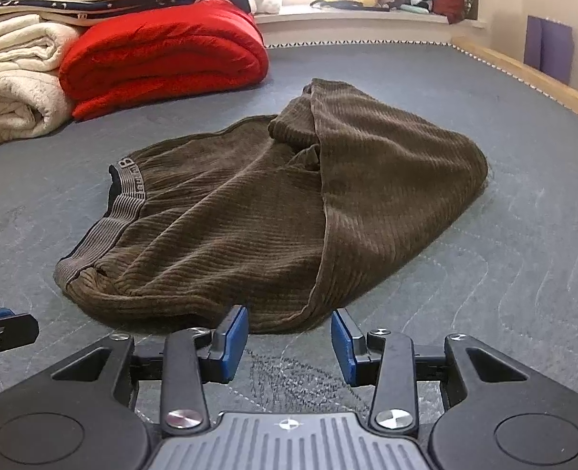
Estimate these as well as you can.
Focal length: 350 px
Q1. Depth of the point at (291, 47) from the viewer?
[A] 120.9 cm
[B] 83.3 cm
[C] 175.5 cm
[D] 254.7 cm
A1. [A] 120.9 cm

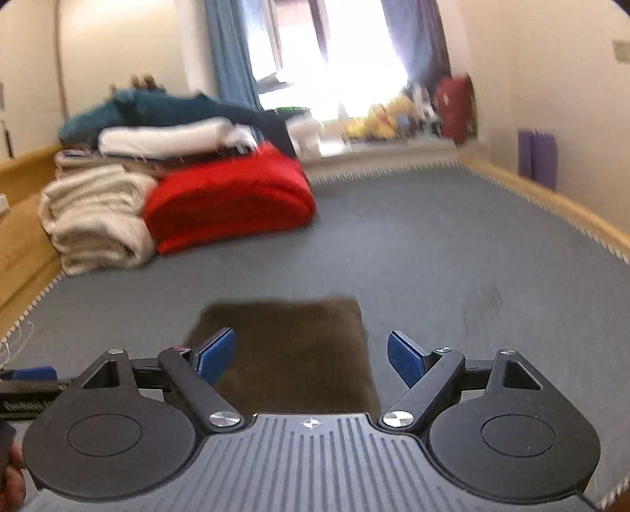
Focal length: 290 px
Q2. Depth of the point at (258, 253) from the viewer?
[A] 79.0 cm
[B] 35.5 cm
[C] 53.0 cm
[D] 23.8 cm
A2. [A] 79.0 cm

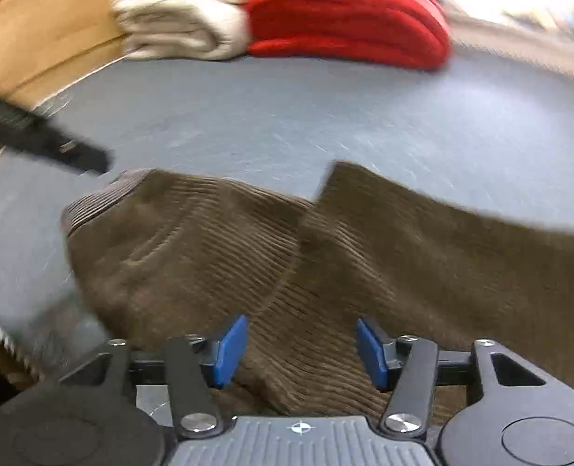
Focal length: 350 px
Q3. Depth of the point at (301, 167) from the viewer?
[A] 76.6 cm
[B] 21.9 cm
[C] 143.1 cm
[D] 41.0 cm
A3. [D] 41.0 cm

